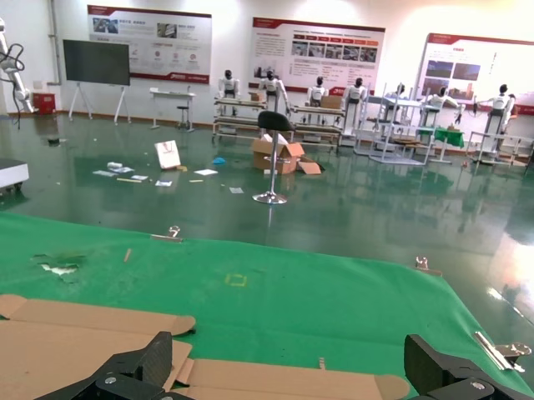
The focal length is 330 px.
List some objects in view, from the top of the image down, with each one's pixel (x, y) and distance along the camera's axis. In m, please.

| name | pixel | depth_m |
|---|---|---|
| red and white poster | [163, 45] | 5.402 |
| red and white poster | [298, 52] | 5.275 |
| black display screen | [85, 61] | 5.486 |
| red and white poster | [471, 67] | 4.894 |
| white humanoid robot | [229, 86] | 5.533 |
| white humanoid robot | [273, 87] | 5.474 |
| white small desk | [155, 92] | 5.577 |
| white humanoid robot | [314, 94] | 5.377 |
| white humanoid robot | [352, 96] | 5.251 |
| red box | [45, 104] | 5.633 |
| white humanoid robot | [499, 117] | 4.969 |
| black bar stool | [274, 122] | 2.928 |
| green cloth | [455, 138] | 5.117 |
| open cardboard box | [290, 152] | 4.211 |
| green cloth | [251, 302] | 0.567 |
| open cardboard box | [47, 347] | 0.408 |
| silver metal clip | [506, 357] | 0.502 |

